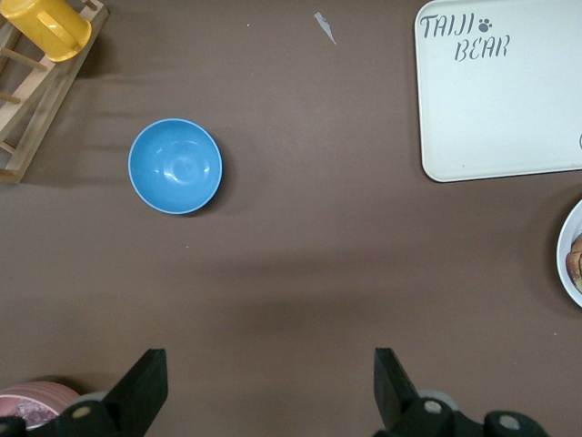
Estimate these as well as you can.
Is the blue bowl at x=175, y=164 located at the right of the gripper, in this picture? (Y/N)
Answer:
N
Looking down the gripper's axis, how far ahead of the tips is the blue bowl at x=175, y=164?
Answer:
38.4 cm
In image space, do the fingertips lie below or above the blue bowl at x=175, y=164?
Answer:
below
